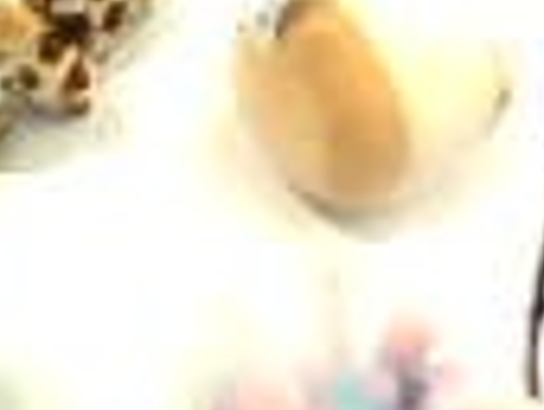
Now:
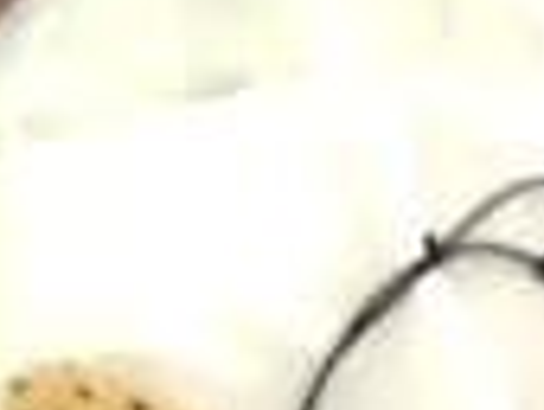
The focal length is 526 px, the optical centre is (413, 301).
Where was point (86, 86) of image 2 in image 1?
out of view
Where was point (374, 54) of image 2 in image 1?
out of view
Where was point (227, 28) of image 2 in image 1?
out of view
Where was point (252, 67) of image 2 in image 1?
out of view
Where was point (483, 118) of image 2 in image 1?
out of view
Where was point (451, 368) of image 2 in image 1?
out of view
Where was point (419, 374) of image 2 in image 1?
out of view
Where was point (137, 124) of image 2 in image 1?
out of view
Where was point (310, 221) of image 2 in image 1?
out of view
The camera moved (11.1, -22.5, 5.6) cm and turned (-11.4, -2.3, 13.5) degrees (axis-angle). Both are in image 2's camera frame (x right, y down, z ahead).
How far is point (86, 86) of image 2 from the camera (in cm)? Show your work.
Match in image 1: out of view, so can't triangulate
Estimated depth ≈ 23.8 cm
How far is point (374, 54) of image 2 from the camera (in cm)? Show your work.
Match in image 1: out of view, so can't triangulate
Estimated depth ≈ 28.1 cm
